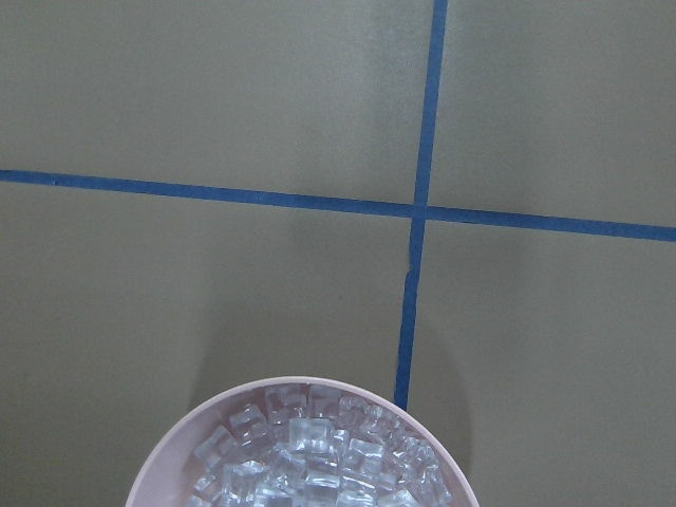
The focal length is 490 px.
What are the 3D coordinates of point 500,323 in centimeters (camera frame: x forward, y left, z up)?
(35.1, -11.6, -5.2)

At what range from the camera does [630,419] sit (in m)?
0.339

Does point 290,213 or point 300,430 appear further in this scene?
point 290,213

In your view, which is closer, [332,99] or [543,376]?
[543,376]

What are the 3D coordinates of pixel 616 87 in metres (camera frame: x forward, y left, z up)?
(0.355, -0.202, 0.120)

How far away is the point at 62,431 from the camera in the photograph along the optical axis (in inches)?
14.78

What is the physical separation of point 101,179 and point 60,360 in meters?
0.146

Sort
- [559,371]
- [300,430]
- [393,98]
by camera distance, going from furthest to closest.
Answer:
[393,98] > [559,371] > [300,430]

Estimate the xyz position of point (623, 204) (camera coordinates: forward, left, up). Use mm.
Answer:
(349, -203, 34)

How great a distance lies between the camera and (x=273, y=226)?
37.1cm

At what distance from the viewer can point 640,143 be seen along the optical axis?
0.351 m

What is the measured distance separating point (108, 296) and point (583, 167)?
0.370 meters

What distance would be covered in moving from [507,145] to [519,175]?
0.024 m

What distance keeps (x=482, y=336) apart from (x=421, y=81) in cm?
19.4

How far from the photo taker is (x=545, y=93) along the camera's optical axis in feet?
1.179

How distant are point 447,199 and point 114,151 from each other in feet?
0.862

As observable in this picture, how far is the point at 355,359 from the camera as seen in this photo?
358 mm

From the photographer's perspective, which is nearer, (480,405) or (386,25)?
(480,405)

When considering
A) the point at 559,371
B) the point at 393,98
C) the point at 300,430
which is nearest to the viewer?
the point at 300,430

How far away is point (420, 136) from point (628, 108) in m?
0.150

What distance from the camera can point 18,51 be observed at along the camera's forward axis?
0.402 m

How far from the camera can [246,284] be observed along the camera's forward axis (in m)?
0.370

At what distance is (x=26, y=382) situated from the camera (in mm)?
381
